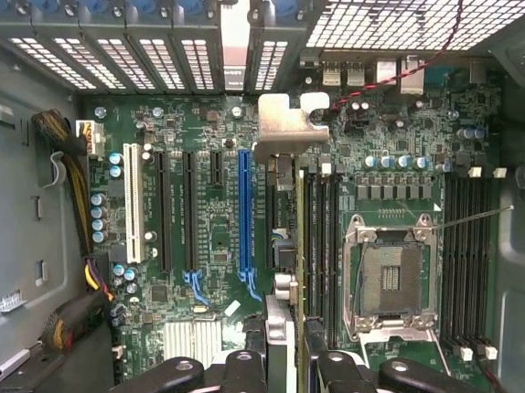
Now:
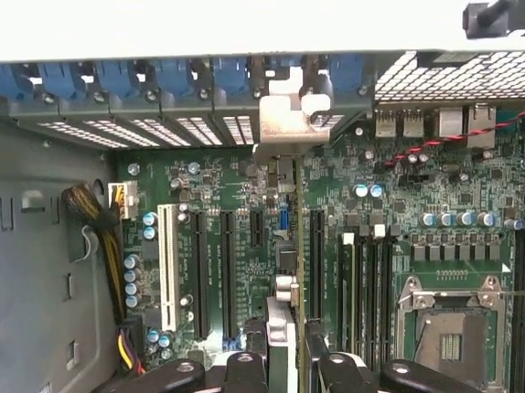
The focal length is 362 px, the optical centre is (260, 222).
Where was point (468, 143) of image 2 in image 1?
[401, 90]
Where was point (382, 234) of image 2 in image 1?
[329, 172]
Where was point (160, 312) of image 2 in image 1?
[125, 247]
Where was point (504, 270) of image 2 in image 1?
[435, 209]
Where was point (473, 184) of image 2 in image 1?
[409, 132]
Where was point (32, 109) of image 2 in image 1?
[5, 18]
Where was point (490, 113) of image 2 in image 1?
[419, 65]
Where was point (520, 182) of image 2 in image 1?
[449, 131]
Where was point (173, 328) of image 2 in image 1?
[138, 260]
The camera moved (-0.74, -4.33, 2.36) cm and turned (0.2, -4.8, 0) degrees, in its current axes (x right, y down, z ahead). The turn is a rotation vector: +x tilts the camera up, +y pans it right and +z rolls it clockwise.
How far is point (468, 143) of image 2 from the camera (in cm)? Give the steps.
Match in image 1: (401, 90)
Lens distortion: small
With the camera's turn undone = (401, 90) rotated by (-0.2, 4.8, 0) degrees = (437, 87)
Shift in y = 87 - 143 = -56 px
Pixels from centre = 87 - 222 = -135 px
Depth = (focal length * move down - pixels from centre * move ahead) / shift = (362 * (-4.33) - (-135) * 2.36) / (-56) = (-1567.46 - (-318.6)) / (-56) = -1248.86 / (-56) = 22.3 cm
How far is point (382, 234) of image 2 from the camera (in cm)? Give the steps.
Match in image 1: (329, 172)
Lens distortion: small
With the camera's turn undone = (329, 172) rotated by (-0.2, 4.8, 0) degrees = (361, 172)
Shift in y = 172 - 234 = -62 px
Pixels from centre = 172 - 222 = -50 px
Depth = (focal length * move down - pixels from centre * move ahead) / shift = (362 * (-4.33) - (-50) * 2.36) / (-62) = (-1567.46 - (-118)) / (-62) = -1449.46 / (-62) = 23.4 cm
